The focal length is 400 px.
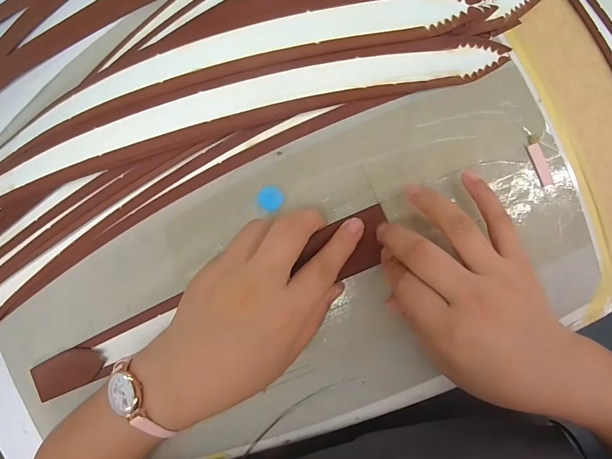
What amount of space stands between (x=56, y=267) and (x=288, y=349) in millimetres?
224

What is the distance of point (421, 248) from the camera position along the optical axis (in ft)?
0.688

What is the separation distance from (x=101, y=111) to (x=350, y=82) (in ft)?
0.545

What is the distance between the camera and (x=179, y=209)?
0.277 m

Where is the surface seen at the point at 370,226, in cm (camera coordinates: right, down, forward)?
(4.2, -0.2, 25.5)

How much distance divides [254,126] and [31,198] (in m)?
0.183

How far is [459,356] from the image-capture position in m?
0.189

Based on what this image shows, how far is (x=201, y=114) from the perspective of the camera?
9.43 inches

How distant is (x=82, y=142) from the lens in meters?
0.240

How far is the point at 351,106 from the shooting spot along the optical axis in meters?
0.256

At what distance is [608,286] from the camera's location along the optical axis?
0.232m

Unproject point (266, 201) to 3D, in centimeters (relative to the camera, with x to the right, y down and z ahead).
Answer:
(-2.6, -1.9, 26.4)

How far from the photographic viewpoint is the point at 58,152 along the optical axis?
24.2cm

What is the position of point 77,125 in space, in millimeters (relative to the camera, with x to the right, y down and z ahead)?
(-159, -80, 242)

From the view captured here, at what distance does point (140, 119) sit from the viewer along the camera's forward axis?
0.777 ft
